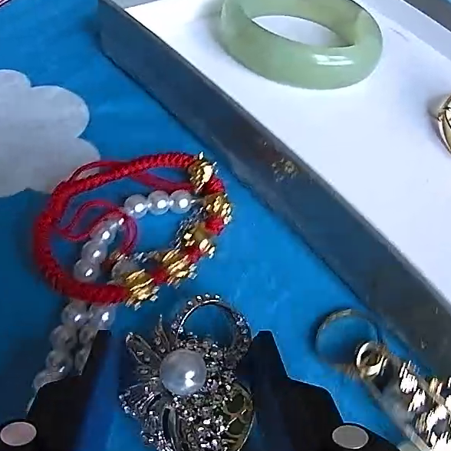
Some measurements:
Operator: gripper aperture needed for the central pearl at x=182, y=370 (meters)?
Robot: 0.012
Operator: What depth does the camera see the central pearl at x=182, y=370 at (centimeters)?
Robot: 11.3
